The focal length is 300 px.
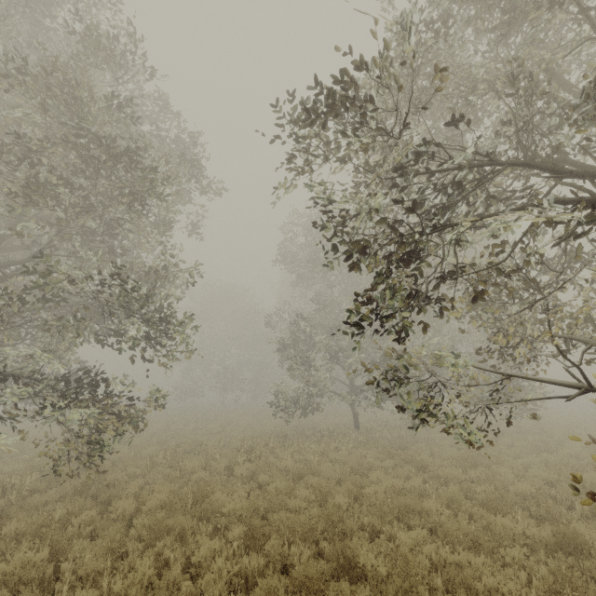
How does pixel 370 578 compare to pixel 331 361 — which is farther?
pixel 331 361

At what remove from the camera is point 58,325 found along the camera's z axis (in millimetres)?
7508

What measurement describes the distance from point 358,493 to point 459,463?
14.9 ft

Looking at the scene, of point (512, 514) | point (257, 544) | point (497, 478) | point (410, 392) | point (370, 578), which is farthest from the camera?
point (497, 478)

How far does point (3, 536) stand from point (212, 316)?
34.8 meters

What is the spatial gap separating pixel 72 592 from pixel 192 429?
1483 centimetres

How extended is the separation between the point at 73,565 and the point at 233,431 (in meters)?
12.2

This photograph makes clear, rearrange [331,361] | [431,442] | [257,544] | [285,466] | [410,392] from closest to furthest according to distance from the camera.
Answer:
[410,392]
[257,544]
[285,466]
[431,442]
[331,361]

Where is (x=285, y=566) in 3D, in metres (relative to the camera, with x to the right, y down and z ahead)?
(-0.23, 4.96, 5.50)

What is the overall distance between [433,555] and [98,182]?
9.76m

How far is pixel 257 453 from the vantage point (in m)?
11.6

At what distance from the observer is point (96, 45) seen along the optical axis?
685 centimetres

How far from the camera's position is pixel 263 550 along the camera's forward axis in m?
5.38

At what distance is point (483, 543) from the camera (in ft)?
17.5

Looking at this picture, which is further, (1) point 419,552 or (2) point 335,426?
(2) point 335,426

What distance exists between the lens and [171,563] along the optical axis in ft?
17.0

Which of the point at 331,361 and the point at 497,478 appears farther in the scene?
the point at 331,361

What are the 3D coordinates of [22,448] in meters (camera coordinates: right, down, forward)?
(-13.13, 7.18, 14.22)

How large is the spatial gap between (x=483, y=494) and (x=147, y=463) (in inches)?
427

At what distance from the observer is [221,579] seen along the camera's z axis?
189 inches

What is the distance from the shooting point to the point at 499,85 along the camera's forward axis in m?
4.61

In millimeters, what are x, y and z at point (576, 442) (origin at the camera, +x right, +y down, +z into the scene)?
(12525, 6503, 13383)
